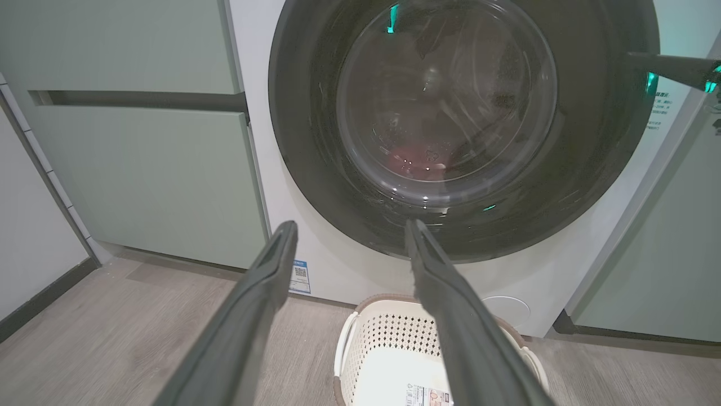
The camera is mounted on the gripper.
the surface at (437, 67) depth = 15 in
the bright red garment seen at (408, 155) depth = 18 in
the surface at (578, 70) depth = 12 in
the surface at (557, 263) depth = 18 in
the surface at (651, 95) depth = 11 in
